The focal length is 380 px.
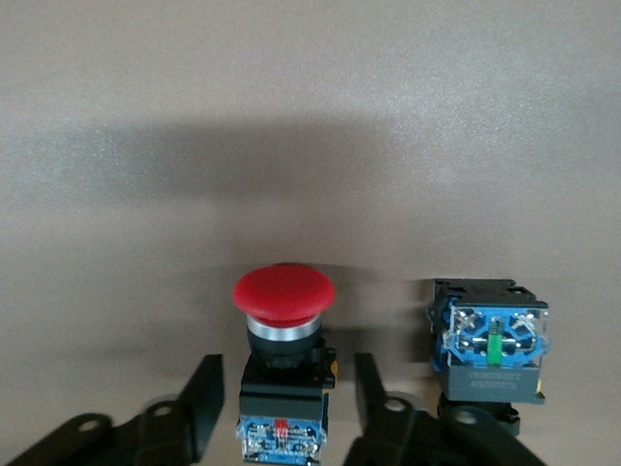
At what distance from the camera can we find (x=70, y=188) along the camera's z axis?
0.16m

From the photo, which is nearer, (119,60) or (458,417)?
(458,417)

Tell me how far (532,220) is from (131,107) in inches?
6.56

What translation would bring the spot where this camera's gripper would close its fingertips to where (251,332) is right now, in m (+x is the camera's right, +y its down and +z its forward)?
(-0.012, -0.023, -0.021)

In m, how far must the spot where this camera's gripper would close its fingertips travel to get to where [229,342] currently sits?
0.03

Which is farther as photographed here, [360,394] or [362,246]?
[362,246]

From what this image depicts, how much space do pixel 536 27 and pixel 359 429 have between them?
7.21 inches

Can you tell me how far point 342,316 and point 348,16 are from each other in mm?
119

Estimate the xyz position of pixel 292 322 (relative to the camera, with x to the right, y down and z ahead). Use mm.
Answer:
(-7, 32, 137)

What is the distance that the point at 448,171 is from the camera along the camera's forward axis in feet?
0.48

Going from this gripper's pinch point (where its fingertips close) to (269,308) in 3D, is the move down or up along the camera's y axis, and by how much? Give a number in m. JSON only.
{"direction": "up", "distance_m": 0.033}

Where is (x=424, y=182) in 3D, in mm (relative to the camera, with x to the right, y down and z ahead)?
(44, -21, 148)

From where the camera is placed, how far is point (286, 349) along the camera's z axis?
0.454ft

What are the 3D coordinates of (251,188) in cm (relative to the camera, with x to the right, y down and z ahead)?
(-2.5, -1.9, 15.4)

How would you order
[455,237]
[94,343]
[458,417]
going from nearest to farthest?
[458,417], [455,237], [94,343]

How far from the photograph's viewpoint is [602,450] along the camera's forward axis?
0.17 meters

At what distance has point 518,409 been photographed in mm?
169

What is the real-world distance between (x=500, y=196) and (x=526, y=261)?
0.03 metres

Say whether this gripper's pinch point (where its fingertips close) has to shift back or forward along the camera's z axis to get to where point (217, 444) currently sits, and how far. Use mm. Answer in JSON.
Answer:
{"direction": "forward", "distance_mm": 24}

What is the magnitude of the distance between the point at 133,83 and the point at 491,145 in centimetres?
14.2

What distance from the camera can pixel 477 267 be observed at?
155mm

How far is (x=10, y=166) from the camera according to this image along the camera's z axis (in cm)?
16.0

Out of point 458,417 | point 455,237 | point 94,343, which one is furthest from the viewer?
point 94,343

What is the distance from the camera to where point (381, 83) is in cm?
14.0

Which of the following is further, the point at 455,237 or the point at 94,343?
the point at 94,343

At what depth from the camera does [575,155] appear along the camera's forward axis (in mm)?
141

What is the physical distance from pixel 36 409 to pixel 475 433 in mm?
211
